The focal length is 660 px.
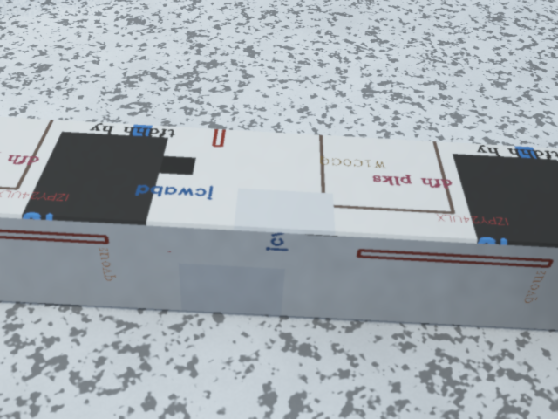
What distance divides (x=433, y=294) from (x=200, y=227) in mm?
68

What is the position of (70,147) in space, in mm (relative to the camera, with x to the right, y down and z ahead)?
(-61, -18, 191)

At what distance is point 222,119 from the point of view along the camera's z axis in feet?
0.879

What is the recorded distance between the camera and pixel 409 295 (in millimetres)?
184

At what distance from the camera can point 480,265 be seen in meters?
0.176

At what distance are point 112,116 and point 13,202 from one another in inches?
3.95

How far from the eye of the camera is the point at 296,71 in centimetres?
30.0

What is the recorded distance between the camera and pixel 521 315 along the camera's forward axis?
0.189m

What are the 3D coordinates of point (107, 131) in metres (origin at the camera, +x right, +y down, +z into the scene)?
(-0.052, -0.024, 0.198)

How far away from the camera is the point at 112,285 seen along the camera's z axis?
18.4 cm

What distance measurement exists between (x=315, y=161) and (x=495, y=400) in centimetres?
8.2

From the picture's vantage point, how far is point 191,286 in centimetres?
18.4

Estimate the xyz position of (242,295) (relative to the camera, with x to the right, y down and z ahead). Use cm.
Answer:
(-1.0, 2.4, 18.6)

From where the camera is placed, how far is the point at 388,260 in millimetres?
175

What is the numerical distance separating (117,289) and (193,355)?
2.9 cm

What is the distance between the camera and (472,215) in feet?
0.582

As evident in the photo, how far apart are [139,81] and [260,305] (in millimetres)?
140

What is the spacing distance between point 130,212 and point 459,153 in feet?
0.325
